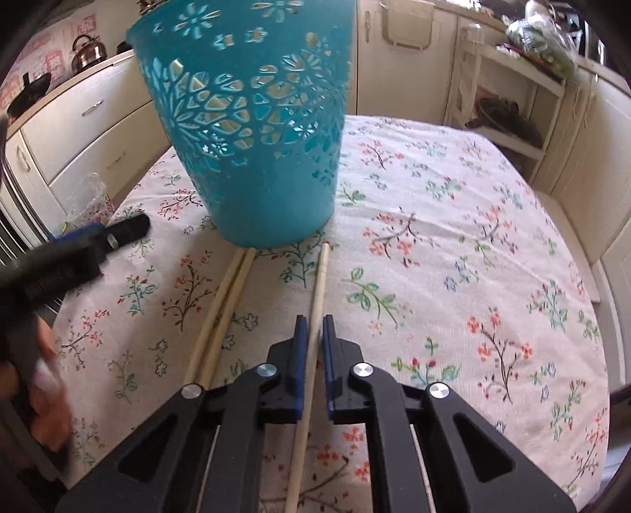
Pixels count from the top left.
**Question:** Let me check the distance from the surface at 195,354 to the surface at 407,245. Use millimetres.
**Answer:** I get 144 mm.

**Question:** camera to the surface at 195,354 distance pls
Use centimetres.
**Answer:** 11 cm or so.

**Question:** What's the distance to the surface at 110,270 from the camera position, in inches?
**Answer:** I'd say 6 in.

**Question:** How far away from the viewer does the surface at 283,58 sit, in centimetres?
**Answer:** Close to 6 cm.

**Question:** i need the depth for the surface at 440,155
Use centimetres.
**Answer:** The camera is 22 cm from the surface at 440,155.

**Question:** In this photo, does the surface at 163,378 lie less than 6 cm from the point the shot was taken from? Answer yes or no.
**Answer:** No.

